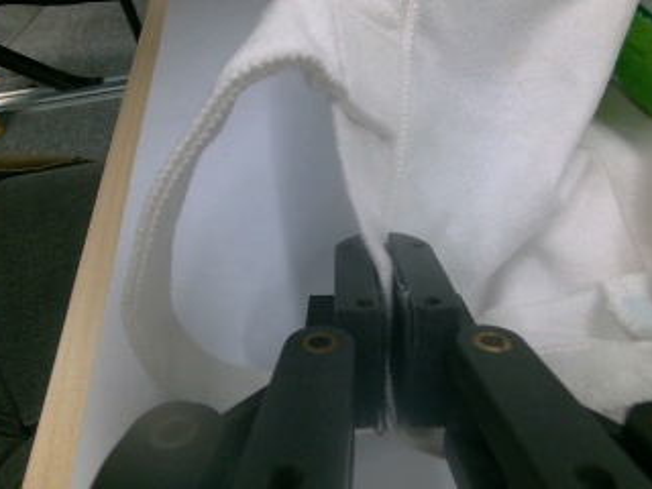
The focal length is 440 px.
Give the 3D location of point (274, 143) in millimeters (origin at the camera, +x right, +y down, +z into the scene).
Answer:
(-21, -40, 178)

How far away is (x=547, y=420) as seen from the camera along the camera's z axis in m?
0.05

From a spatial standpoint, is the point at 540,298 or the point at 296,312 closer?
the point at 540,298

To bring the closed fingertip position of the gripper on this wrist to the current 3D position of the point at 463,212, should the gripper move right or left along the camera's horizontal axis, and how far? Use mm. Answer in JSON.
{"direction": "right", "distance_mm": 24}

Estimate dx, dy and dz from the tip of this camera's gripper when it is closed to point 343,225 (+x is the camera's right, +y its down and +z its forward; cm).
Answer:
(-0.6, -1.3, 4.3)

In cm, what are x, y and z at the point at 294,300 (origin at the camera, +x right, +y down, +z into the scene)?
(-1.0, 1.8, 14.2)

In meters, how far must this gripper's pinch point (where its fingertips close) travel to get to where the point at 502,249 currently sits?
0.03

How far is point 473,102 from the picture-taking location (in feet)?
0.39

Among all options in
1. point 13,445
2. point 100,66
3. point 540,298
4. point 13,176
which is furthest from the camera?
point 100,66

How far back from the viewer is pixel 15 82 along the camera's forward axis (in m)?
1.24

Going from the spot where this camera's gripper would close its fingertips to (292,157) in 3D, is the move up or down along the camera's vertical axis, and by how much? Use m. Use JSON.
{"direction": "up", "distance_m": 0.040}

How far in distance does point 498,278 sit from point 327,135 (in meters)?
0.09

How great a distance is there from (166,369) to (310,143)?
0.10 meters

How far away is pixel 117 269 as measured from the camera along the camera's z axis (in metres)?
0.16

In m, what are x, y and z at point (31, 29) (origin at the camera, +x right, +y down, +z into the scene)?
(-0.920, -0.674, 1.404)

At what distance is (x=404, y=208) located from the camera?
0.11 m

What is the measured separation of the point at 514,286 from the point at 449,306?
0.177 ft

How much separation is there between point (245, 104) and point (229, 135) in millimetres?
18

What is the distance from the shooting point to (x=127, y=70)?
123.7 cm

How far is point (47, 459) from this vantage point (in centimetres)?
13.2

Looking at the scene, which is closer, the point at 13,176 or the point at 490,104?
the point at 490,104

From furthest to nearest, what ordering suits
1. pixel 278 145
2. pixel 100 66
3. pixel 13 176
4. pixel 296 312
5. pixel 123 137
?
pixel 100 66 → pixel 13 176 → pixel 123 137 → pixel 278 145 → pixel 296 312

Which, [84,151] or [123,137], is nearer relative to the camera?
[123,137]

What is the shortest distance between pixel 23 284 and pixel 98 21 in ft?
4.68

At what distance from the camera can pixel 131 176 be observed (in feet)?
0.62

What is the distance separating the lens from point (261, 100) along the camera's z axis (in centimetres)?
19.2

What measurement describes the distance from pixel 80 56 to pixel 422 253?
1519 millimetres
